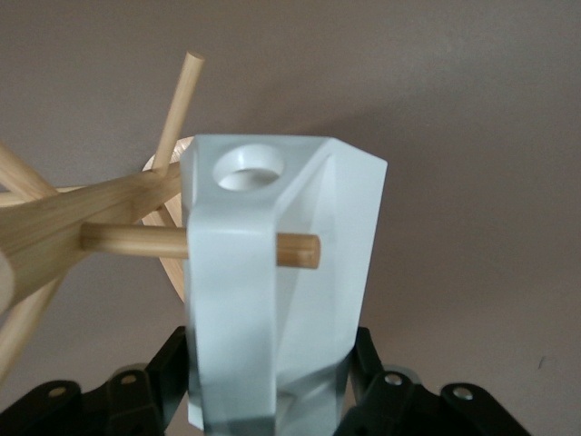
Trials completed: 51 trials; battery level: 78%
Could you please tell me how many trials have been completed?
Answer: 51 trials have been completed.
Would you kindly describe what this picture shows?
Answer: A black gripper holds a white, angular object at a wooden rack with round pegs, in front of a plain brownish surface.
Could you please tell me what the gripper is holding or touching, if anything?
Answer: The gripper is holding a white, angular object between its black fingers.
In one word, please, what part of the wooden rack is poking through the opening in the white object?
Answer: Peg
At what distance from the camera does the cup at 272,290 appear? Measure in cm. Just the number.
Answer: 8.1
